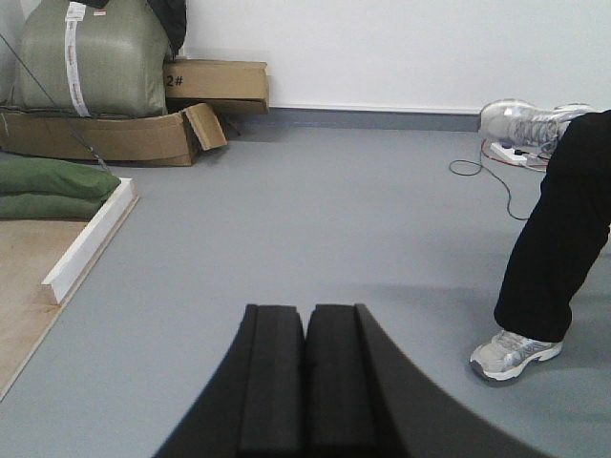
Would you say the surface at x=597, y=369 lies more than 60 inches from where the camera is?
no
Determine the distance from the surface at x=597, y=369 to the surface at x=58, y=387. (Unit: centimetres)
about 135.7 centimetres
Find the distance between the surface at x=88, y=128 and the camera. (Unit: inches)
about 81.3 inches
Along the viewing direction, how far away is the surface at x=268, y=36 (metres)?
about 2.404 metres
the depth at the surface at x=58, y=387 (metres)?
about 1.157 metres
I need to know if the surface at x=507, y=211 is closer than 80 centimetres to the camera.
no
